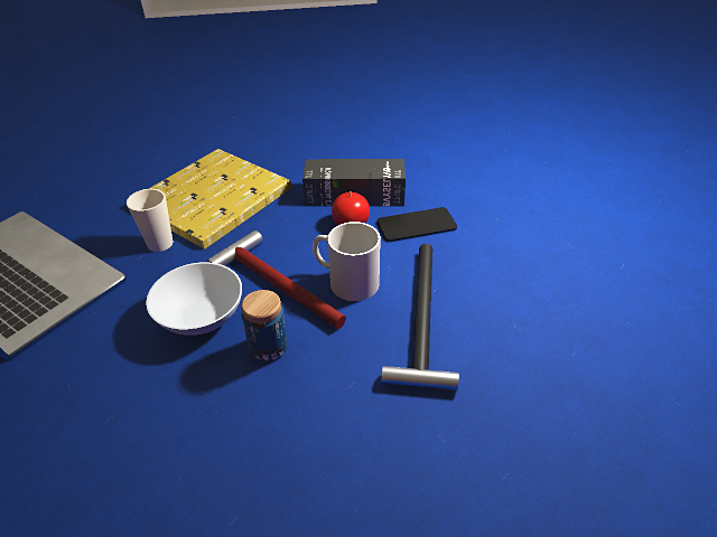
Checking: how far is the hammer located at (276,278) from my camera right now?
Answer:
97.0 centimetres
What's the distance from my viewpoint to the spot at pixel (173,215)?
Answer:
110.8 centimetres
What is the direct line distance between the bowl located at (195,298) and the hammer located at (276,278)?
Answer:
14.1 centimetres
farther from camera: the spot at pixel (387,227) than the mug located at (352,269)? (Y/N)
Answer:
Y
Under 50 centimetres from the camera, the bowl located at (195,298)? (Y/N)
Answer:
N
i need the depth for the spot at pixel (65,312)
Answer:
93.1 centimetres
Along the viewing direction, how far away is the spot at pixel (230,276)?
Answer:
94.8 centimetres
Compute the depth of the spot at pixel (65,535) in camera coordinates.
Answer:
67.9 centimetres
